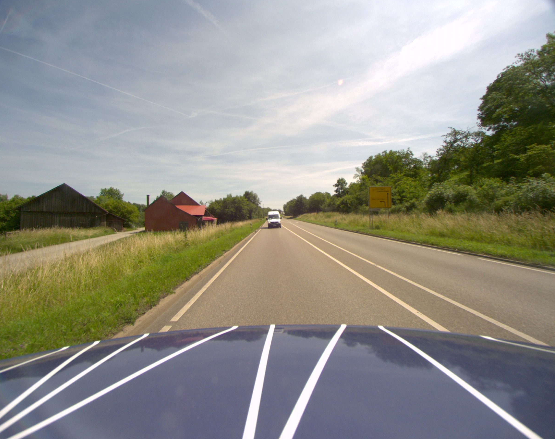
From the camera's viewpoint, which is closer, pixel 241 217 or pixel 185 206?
pixel 185 206

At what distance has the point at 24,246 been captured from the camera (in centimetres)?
1529

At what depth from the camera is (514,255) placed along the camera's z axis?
6836 millimetres

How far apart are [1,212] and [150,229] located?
906 inches

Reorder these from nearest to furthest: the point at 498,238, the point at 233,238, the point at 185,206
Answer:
1. the point at 498,238
2. the point at 233,238
3. the point at 185,206

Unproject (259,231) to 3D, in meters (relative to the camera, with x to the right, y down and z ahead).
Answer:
(-2.33, 1.47, 26.13)

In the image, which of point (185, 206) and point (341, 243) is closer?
point (341, 243)

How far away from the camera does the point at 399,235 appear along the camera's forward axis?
564 inches

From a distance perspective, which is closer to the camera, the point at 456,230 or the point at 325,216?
the point at 456,230

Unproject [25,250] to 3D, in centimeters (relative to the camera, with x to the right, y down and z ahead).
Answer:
(-1880, 231, 1523)

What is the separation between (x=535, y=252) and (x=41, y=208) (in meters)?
56.1

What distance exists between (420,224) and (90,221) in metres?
50.5

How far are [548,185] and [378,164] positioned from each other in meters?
54.9

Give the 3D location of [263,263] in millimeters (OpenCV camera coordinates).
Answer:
(-529, 1618, 7732)

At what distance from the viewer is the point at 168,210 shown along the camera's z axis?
3824 centimetres

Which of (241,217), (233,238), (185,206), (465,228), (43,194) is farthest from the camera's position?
(241,217)

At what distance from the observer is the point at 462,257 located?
7.85m

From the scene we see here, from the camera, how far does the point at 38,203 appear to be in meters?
34.5

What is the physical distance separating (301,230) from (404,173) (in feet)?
114

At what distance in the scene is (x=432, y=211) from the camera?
25.1m

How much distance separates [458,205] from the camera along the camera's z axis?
23617 millimetres

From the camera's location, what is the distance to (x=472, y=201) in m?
22.1

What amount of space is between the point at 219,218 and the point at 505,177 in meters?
58.0
